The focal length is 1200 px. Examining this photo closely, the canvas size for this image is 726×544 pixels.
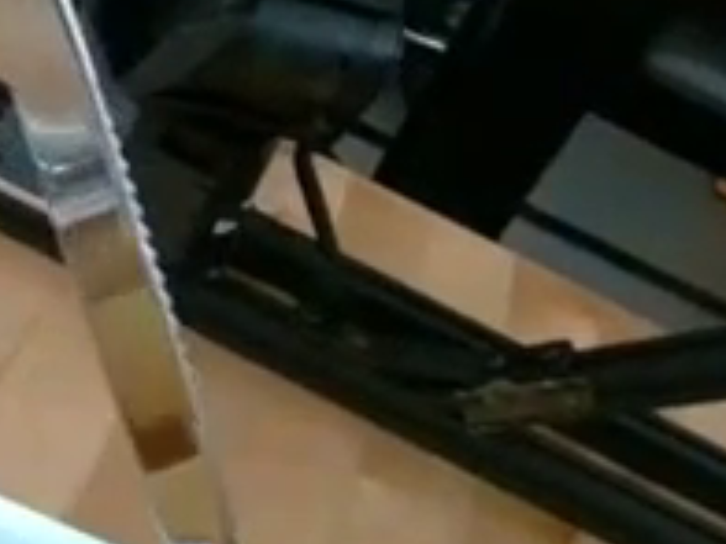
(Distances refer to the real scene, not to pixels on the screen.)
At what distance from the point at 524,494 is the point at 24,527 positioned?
0.246m

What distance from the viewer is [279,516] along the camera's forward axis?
1.433 ft

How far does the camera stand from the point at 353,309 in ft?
1.729

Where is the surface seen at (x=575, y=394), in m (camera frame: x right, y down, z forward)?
(0.078, 0.048, 0.482)

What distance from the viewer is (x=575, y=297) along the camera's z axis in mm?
656

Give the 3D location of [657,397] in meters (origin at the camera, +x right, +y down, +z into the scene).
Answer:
(0.106, 0.048, 0.477)

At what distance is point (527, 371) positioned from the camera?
1.604 feet

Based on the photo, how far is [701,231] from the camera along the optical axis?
2871mm

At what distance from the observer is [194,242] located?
48.7cm

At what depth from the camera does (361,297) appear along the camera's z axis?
53.1cm

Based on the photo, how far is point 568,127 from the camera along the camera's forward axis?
0.824 metres

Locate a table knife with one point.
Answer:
(98,234)

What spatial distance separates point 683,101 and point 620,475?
0.346 meters

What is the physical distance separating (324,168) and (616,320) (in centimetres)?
16.8
